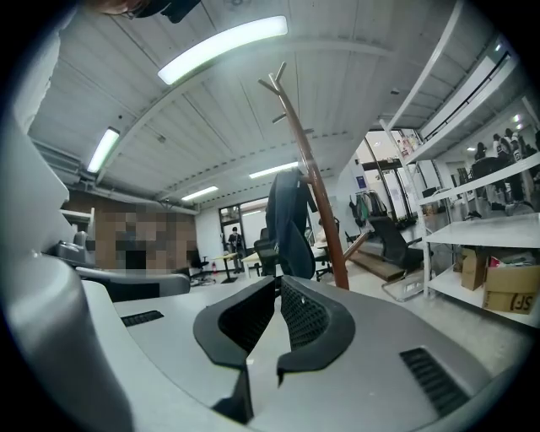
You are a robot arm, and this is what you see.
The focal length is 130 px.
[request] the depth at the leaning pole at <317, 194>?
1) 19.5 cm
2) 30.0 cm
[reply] 2
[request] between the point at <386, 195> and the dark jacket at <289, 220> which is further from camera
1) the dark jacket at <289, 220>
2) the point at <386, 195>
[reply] 2
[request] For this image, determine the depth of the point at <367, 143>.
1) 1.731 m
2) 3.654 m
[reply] 2
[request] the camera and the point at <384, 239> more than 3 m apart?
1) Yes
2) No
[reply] 2
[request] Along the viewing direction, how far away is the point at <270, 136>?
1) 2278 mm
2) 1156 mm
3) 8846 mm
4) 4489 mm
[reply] 1
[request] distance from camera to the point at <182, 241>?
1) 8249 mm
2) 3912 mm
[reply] 2
